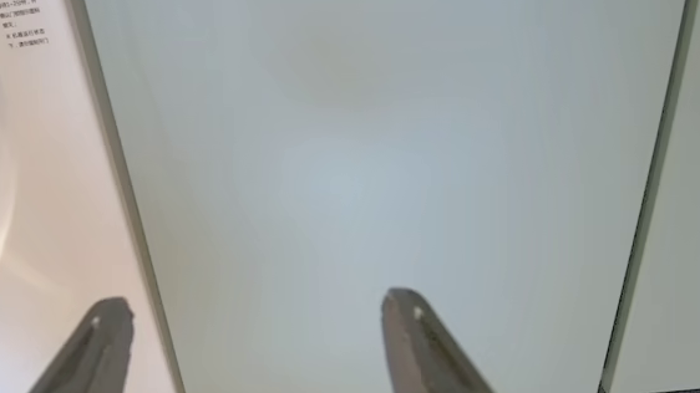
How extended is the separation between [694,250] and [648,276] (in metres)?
0.043

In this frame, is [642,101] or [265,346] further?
[265,346]

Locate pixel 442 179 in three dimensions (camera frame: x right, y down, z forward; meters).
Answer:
(0.073, -0.012, 0.510)

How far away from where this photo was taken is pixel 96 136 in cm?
45.2

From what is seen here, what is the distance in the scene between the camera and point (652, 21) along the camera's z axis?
0.473 meters

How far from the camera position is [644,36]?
47.8cm

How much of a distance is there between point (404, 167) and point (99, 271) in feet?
0.903

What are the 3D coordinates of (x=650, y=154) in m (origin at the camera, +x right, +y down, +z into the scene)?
(0.236, -0.032, 0.524)

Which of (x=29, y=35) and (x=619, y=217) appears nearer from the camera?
(x=29, y=35)

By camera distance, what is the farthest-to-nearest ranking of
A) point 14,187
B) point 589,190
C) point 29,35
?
1. point 589,190
2. point 14,187
3. point 29,35

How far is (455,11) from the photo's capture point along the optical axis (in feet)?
1.473

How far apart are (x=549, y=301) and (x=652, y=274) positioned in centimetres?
9.1

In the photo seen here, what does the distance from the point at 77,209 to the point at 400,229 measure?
0.269m

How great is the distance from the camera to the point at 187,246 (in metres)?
0.509

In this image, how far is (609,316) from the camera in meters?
0.603

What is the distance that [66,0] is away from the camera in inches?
15.96

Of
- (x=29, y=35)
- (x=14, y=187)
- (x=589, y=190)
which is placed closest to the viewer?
(x=29, y=35)

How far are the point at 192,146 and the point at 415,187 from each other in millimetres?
182

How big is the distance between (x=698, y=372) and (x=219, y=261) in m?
0.491

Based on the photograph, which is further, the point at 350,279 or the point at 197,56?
the point at 350,279

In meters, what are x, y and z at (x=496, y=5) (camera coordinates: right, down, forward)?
(0.100, -0.132, 0.452)

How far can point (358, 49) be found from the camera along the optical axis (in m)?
0.451

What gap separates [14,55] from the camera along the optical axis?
1.361ft
